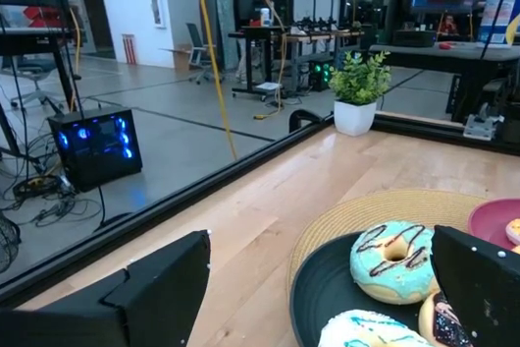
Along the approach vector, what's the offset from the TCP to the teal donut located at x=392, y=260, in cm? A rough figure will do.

Still 15 centimeters.

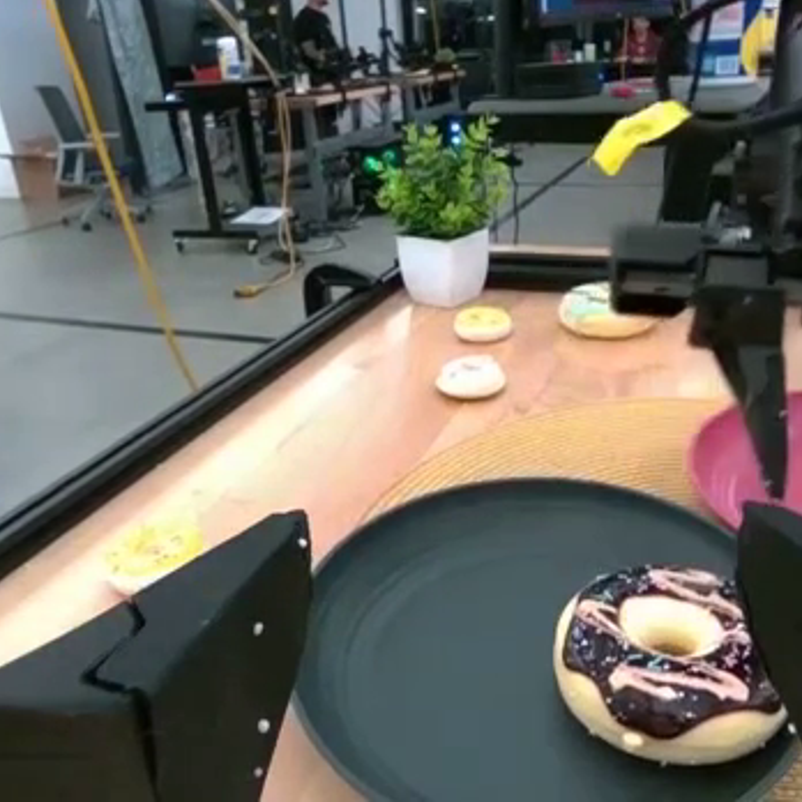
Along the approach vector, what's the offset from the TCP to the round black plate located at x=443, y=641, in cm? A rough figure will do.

Still 15 centimeters.

